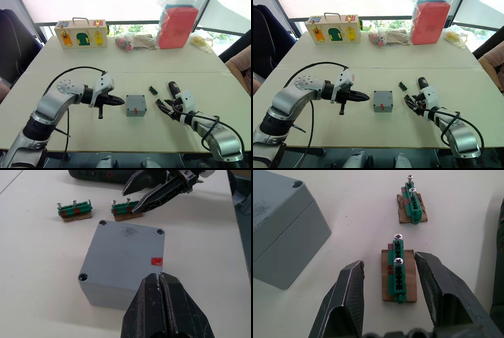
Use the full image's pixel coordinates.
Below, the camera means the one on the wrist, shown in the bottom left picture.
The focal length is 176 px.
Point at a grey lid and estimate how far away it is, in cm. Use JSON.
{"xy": [125, 253], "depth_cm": 16.5}
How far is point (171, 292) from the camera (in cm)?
7.2
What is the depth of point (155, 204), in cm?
23.9
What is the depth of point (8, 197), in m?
0.279
